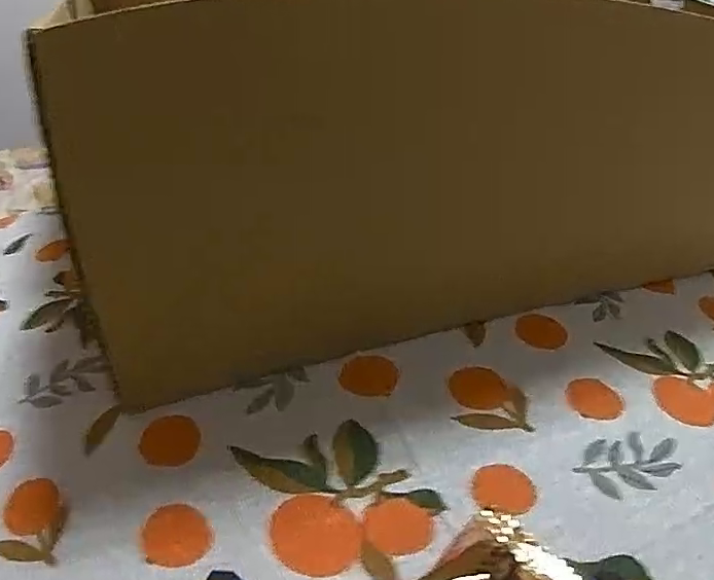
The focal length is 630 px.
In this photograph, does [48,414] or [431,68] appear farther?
[48,414]

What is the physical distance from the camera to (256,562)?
14.8 cm

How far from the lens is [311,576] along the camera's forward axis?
0.475ft

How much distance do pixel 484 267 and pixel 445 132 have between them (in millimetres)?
57

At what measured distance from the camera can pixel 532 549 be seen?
5.54 inches

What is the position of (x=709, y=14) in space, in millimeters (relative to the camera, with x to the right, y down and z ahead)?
(177, -156, 275)

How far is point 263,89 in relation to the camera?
153 millimetres

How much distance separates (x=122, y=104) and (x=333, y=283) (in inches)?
3.39

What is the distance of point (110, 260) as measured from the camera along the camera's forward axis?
163 millimetres

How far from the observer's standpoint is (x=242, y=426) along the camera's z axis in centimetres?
18.9

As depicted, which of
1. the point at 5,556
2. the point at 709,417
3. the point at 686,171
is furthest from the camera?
the point at 686,171

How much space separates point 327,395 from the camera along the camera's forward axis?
20.0cm

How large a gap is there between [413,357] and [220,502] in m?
0.085

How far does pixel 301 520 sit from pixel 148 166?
3.97 inches

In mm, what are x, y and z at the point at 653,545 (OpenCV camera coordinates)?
(81, 68, 149)

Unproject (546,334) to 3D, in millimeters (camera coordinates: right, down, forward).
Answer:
(70, 15, 227)

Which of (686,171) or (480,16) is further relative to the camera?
(686,171)

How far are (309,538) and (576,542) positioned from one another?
7.2 centimetres

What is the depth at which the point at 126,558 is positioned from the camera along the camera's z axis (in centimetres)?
14.8

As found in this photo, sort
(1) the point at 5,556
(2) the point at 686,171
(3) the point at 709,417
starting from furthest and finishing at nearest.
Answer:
1. (2) the point at 686,171
2. (3) the point at 709,417
3. (1) the point at 5,556

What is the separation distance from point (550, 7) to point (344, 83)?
65 millimetres

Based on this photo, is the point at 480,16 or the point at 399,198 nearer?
the point at 480,16

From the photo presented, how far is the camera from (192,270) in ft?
0.575
